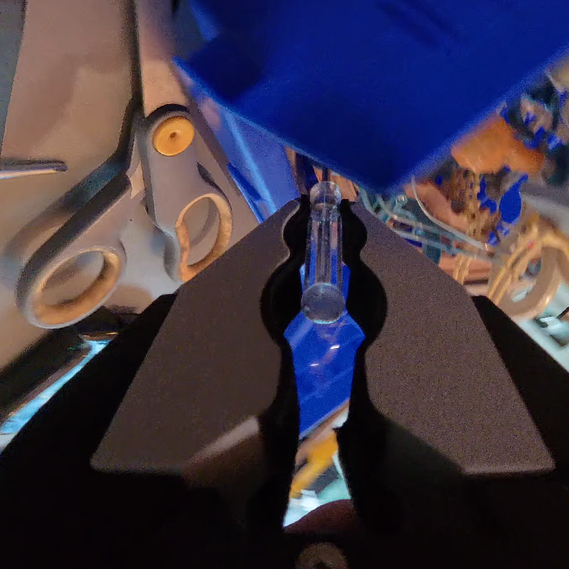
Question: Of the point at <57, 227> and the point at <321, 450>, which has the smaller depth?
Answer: the point at <57, 227>

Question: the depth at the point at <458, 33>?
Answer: 10.2cm

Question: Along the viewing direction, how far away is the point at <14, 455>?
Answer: 7.0cm

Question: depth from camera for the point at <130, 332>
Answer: 8.8cm

